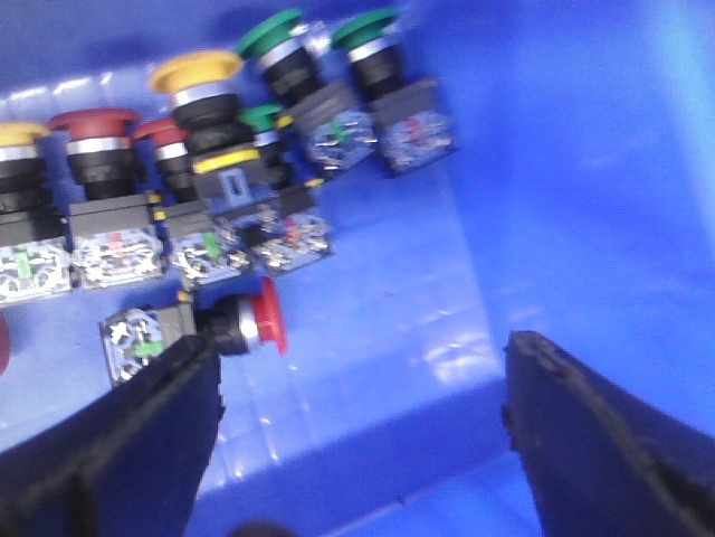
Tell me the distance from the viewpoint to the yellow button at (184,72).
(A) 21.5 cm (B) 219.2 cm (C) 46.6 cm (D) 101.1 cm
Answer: (A)
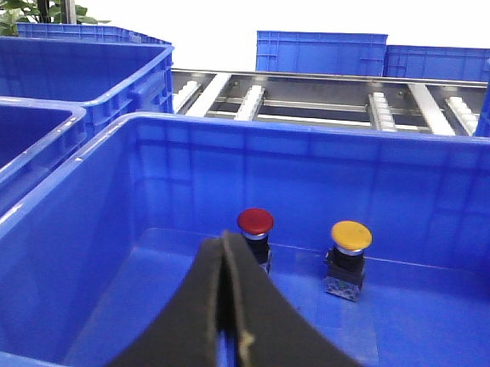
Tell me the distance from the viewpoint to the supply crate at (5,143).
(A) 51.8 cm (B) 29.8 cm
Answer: (A)
